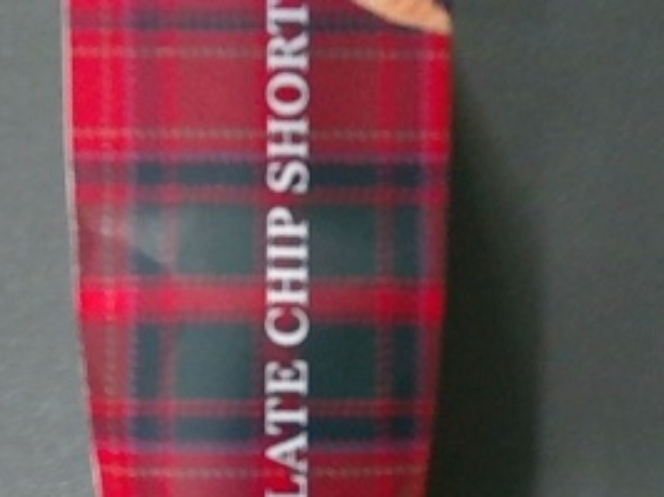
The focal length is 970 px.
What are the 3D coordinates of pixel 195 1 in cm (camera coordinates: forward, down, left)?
(9.2, -2.2, 1.2)

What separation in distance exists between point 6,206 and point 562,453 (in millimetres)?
115

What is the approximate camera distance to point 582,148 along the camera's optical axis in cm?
18.3

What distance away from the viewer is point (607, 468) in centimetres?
18.1

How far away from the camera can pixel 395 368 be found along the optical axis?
0.094 m

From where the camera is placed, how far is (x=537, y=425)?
182 mm

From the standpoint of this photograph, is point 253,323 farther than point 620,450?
No

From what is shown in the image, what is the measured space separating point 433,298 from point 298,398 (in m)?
0.016

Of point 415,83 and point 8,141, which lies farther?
point 8,141

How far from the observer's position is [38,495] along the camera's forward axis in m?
0.183

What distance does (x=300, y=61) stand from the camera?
0.092 m

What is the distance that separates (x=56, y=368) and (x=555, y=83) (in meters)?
0.108

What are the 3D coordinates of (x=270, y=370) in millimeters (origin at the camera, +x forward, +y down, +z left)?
(92, 12, 6)

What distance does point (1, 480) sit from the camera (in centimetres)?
18.3

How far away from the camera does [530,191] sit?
0.600 feet

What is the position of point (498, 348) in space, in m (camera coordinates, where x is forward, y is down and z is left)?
(0.182, 0.019, -0.031)

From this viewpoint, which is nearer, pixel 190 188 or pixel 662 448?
pixel 190 188

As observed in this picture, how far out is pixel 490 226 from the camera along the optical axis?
0.183m

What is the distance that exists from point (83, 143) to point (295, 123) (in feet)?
0.067

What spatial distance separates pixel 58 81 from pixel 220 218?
0.105 m

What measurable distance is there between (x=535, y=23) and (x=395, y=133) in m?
0.100
